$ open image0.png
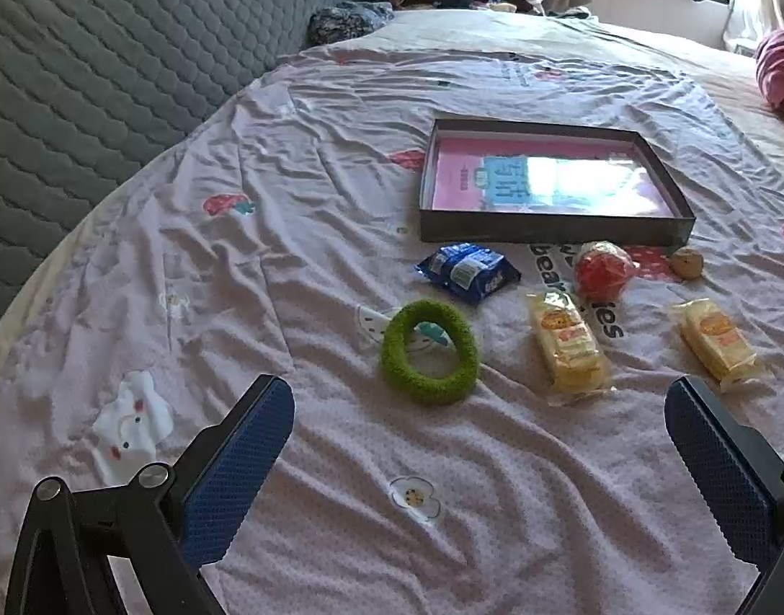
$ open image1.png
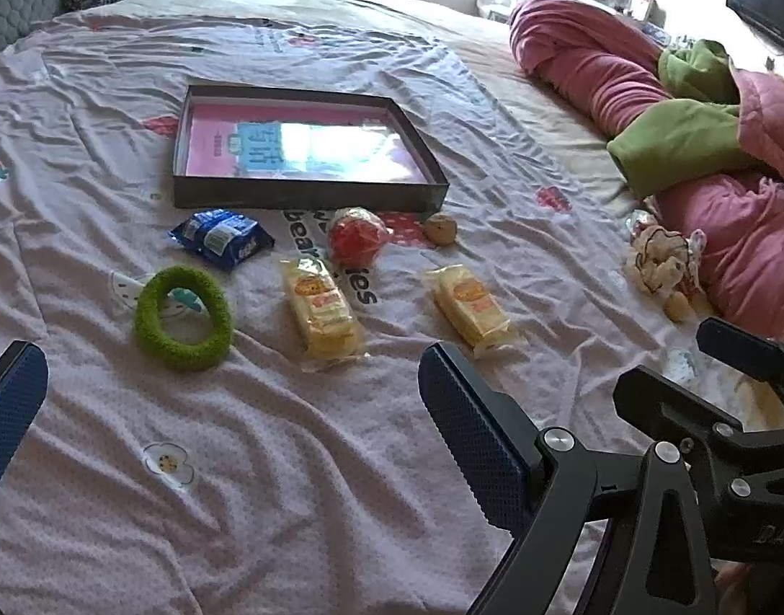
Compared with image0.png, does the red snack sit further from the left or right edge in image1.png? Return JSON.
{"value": "right"}

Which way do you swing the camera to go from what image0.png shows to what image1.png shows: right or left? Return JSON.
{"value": "right"}

